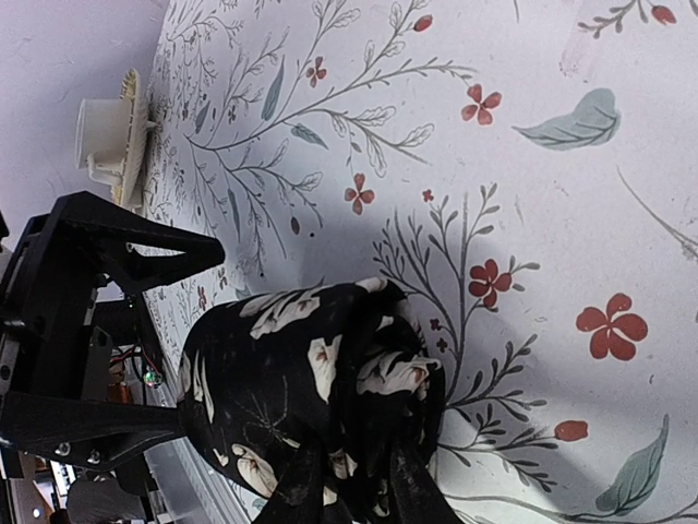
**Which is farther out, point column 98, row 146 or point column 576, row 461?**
point column 98, row 146

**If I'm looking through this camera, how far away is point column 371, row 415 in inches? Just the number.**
3.4

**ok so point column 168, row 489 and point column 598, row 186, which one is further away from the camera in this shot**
point column 168, row 489

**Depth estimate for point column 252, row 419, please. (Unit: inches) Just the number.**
3.6

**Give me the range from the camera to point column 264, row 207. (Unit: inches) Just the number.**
7.2

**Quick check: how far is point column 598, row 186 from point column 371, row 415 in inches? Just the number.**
3.1

